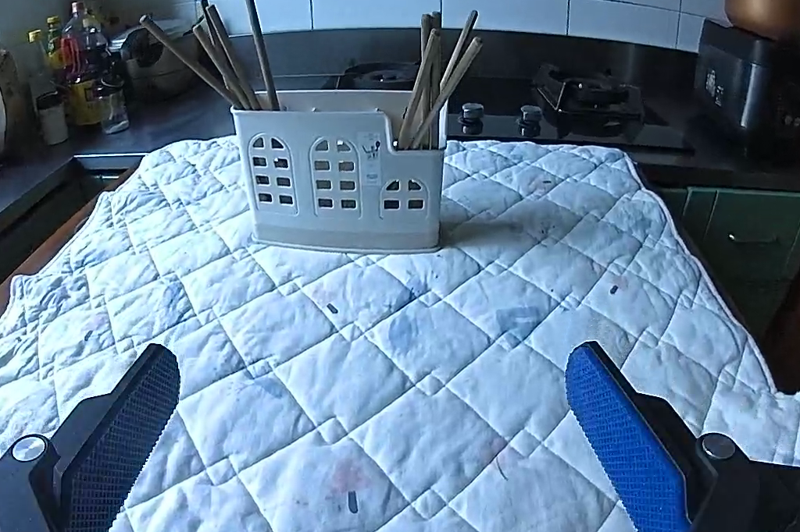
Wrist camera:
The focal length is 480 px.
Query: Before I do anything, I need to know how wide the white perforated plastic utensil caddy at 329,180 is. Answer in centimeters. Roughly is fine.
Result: 19
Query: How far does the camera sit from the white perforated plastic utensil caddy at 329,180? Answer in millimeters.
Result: 438
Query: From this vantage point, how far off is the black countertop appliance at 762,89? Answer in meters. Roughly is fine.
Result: 0.67
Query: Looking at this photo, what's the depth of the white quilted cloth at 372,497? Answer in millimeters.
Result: 246
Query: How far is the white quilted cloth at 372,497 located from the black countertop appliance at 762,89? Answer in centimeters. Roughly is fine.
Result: 95
